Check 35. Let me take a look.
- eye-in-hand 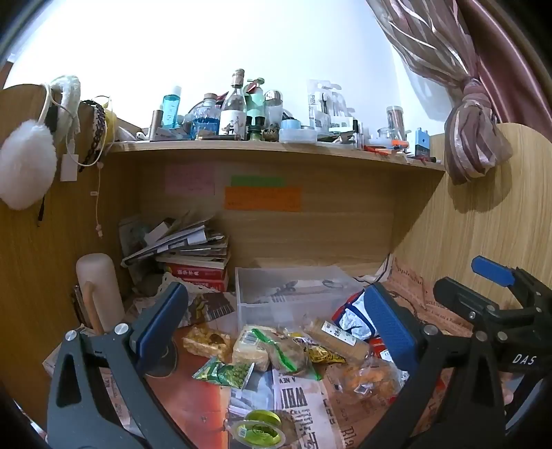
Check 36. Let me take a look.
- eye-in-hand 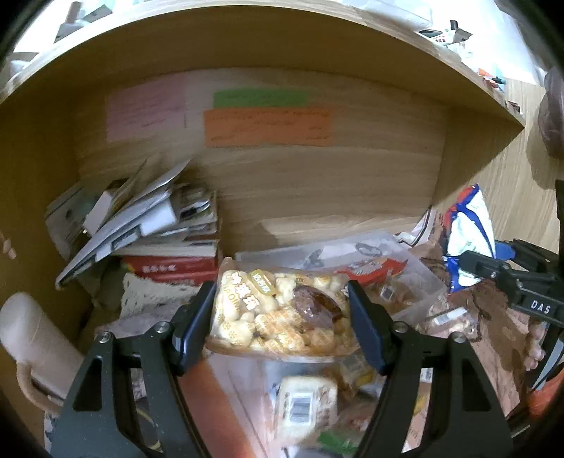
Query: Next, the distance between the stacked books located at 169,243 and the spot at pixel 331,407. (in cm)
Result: ~27.5 cm
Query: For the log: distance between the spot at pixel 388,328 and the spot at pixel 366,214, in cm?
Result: ~40.0 cm
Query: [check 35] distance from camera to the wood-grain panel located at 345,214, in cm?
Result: ~59.6 cm
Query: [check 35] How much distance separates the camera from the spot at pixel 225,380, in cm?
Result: ~20.3 cm
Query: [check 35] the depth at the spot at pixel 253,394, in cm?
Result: ~20.6 cm
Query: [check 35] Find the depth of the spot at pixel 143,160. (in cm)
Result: ~48.3 cm
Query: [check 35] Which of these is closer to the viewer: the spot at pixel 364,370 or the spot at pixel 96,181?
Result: the spot at pixel 364,370
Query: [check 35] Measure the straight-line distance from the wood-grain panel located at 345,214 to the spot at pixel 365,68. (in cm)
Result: ~51.9 cm
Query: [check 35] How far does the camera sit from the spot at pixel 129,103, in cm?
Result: ~47.3 cm
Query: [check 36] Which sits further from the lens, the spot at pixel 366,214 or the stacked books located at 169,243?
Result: the spot at pixel 366,214
